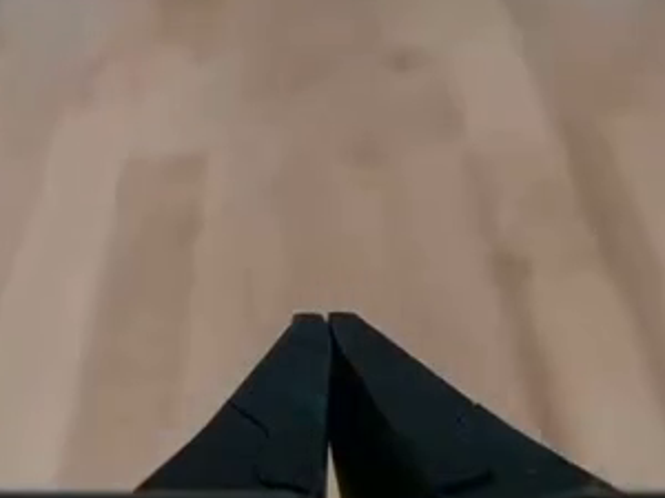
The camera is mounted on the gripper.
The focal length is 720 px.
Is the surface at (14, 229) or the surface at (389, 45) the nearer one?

the surface at (14, 229)

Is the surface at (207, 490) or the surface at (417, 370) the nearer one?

the surface at (207, 490)

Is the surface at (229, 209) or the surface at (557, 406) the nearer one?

the surface at (557, 406)

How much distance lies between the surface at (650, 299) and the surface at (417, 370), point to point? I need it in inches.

11 inches

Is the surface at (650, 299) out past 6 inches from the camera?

yes

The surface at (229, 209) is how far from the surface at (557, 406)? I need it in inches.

7 inches

